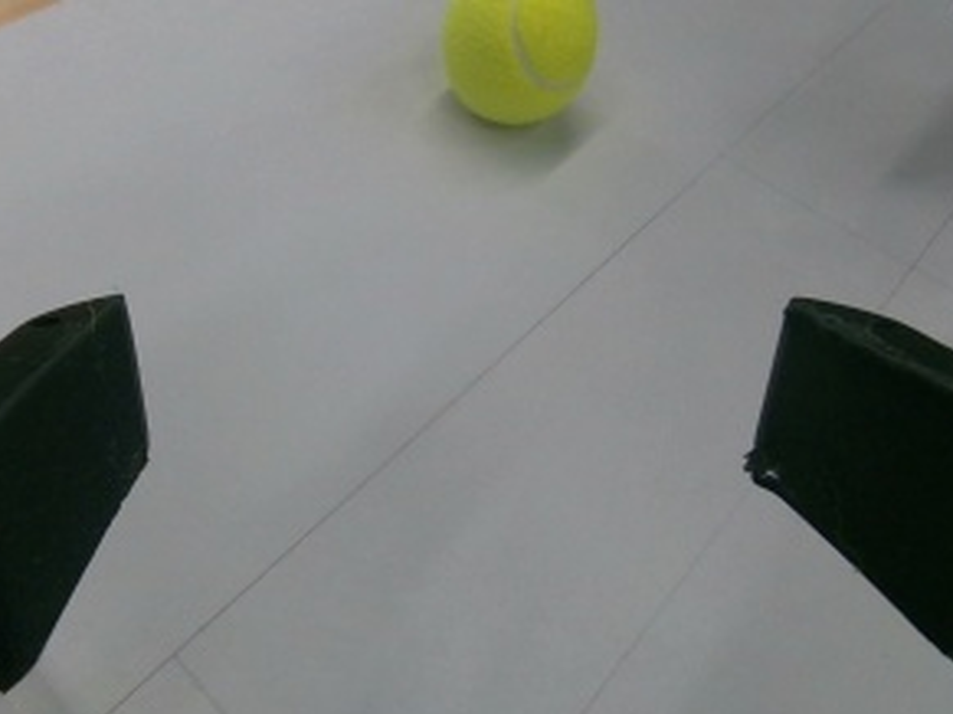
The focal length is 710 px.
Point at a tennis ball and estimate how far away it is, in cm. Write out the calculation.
Location: (519, 40)
Edge pixels: (447, 62), (591, 62)
Apparent size = 591 - 447 = 144 px
Physical size ~ 5.9 cm
Depth = focal length * physical size / apparent size = 710 * 5.9 / 144 = 29.1 cm
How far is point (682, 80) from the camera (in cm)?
35.5
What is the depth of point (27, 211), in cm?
28.1
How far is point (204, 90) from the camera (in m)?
0.33
